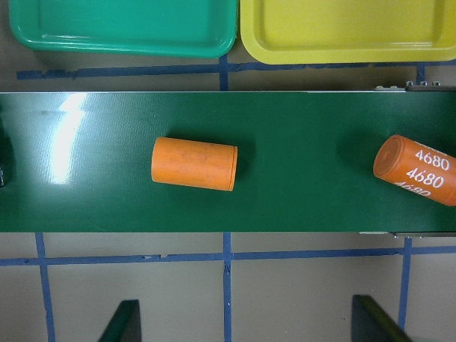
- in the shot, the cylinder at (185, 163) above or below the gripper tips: above
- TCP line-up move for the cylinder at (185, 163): 0.044 meters to the left, 0.054 meters up
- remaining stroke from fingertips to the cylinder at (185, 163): 0.180 meters
